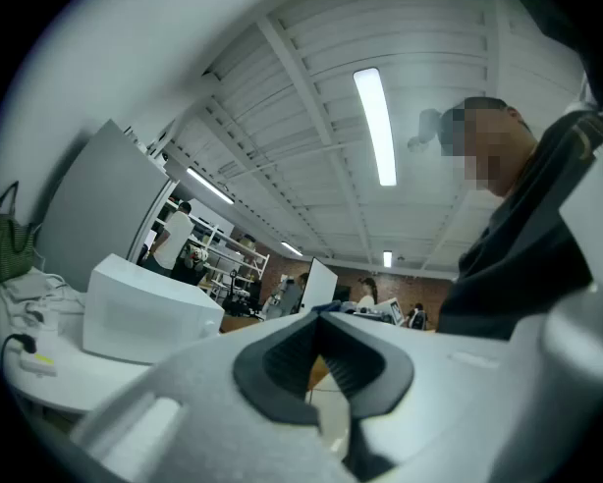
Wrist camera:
camera-to-point at (280, 157) distance:
6.7ft
the point at (396, 188) vs the point at (250, 156) farther:
The point at (250, 156)
measured depth of the point at (268, 179):
8.5ft
straight-line distance the point at (280, 157) to the point at (250, 156):
1.7ft
est. distance the point at (268, 179) to the point at (396, 188):
7.1ft
